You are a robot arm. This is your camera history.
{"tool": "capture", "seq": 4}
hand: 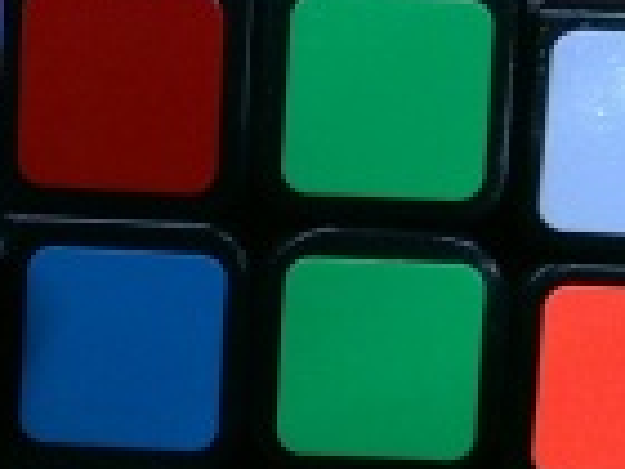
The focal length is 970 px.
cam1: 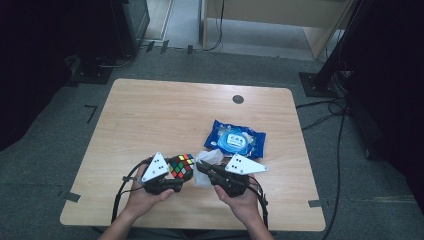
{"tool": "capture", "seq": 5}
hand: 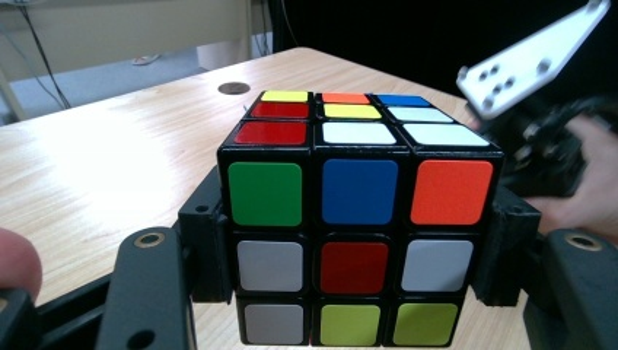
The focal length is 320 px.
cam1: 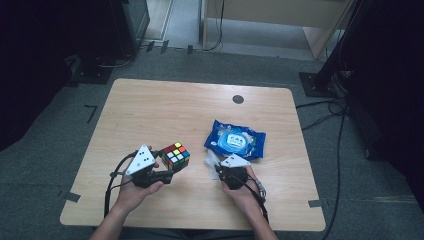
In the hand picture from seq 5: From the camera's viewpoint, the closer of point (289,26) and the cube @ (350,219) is the cube @ (350,219).
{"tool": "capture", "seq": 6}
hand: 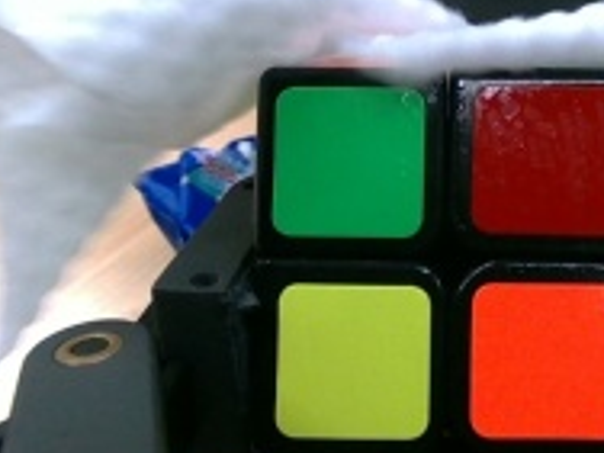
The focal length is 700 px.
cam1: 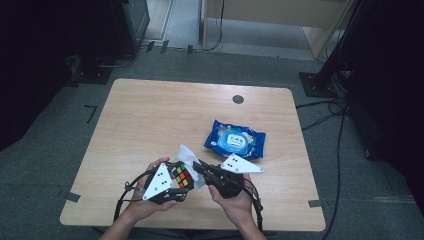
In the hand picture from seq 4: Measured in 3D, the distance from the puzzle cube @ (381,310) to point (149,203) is 2.0 centimetres.
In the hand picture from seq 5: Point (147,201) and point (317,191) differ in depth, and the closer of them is point (317,191).
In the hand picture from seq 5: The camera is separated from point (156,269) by 6.1 centimetres.
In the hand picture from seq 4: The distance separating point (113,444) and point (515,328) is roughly 3.4 centimetres.
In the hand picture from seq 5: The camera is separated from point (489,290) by 7.7 centimetres.
